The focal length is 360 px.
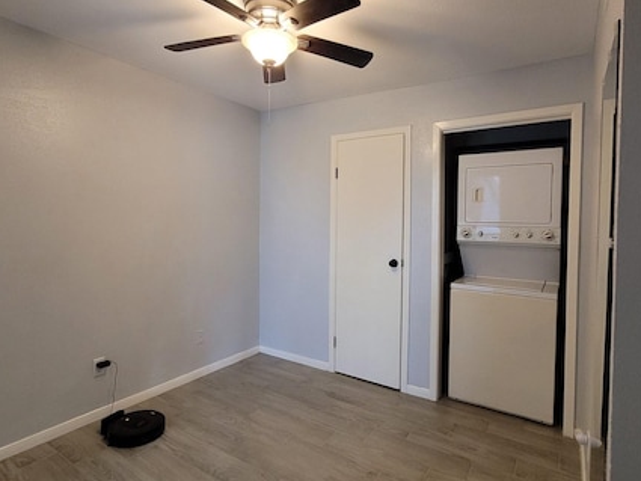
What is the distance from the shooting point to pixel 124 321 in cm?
264

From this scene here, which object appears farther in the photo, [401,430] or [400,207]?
[400,207]

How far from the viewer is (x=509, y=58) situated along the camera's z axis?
224 centimetres

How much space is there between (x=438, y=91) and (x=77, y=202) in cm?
259

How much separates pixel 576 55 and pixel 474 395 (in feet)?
7.83

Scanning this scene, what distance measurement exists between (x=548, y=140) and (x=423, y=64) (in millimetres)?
1150

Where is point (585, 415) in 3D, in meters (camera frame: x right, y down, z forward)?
(1.47, 0.96, 1.93)

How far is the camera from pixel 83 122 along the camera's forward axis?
7.72 feet

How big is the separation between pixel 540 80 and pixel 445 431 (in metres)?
2.37

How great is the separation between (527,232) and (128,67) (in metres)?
3.04

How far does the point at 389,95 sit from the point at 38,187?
2.46 m

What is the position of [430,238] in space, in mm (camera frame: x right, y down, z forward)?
(848, -11, 2720)

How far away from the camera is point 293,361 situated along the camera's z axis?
11.5 ft

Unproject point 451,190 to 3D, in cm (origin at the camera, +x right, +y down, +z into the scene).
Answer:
(109, -41, 294)

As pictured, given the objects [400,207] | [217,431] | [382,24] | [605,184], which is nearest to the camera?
[605,184]

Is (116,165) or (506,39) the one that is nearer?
(506,39)

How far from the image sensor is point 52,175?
87.9 inches

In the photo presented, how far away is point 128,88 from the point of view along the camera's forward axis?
2.57m

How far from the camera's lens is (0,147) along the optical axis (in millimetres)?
2026

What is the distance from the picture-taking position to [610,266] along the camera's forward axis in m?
1.26

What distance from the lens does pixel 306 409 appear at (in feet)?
8.61

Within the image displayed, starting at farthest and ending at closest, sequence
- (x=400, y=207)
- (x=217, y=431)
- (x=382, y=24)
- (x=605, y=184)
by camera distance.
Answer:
(x=400, y=207) > (x=217, y=431) > (x=382, y=24) > (x=605, y=184)
